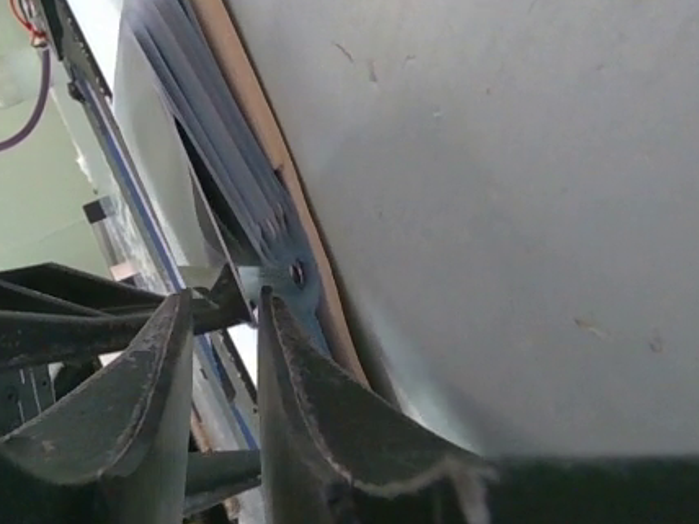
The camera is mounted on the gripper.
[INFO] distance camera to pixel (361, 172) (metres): 0.11
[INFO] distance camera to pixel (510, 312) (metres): 0.09
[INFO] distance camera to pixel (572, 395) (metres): 0.08
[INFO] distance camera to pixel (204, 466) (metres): 0.19
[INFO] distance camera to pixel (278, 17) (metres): 0.11
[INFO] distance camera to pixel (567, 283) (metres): 0.08
